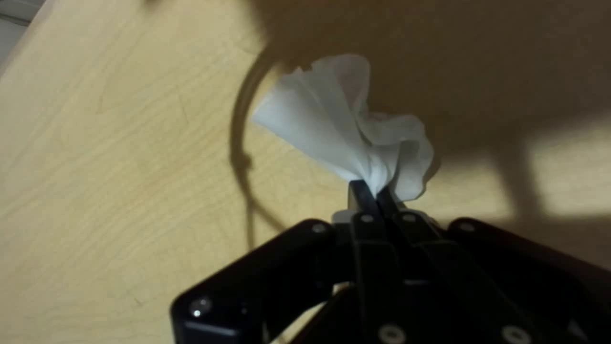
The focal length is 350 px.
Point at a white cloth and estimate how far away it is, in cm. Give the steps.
Position in the image: (324, 114)
Opposite edges: (286, 74), (429, 167)
Size in the image = √((429 - 286)² + (167 - 74)²) = 171 px
Physical size ≈ 7.9 cm
Distance = focal length · physical size / size in the image = 350 · 7.9 / 171 = 16.2 cm
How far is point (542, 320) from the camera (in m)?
0.083
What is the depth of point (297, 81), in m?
0.161
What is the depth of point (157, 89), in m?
0.246
